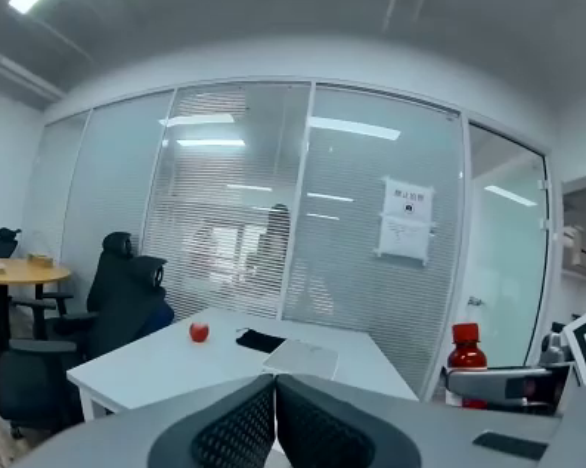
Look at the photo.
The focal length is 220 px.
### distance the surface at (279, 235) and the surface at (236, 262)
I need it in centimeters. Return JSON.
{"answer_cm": 31.0}

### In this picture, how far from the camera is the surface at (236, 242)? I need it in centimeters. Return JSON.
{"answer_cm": 134.9}

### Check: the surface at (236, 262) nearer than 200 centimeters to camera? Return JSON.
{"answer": true}

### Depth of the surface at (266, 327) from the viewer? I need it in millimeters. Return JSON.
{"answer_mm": 1093}

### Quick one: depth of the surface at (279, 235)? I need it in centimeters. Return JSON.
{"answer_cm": 134.4}

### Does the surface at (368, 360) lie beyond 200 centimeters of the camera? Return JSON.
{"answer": false}

